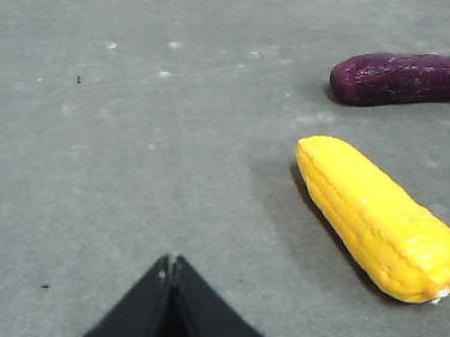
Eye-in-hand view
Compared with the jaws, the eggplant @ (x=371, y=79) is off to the right.
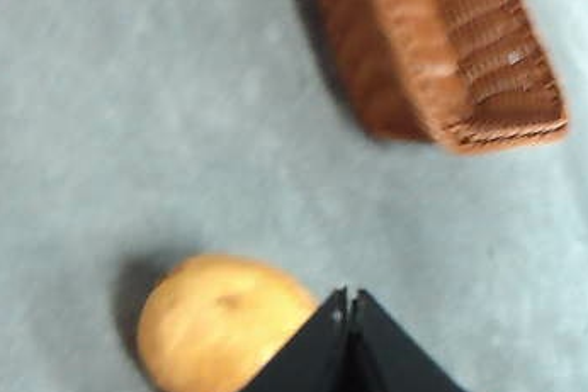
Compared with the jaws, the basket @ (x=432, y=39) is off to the right.
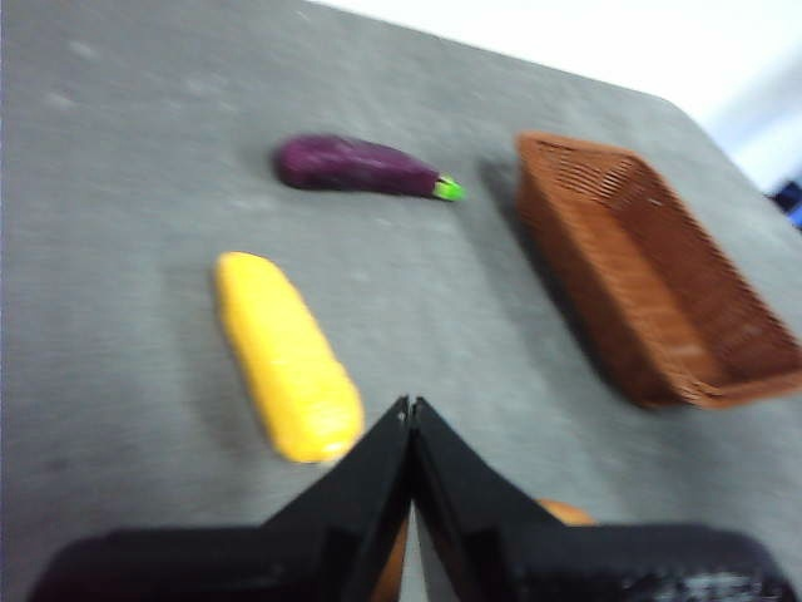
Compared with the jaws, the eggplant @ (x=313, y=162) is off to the left.
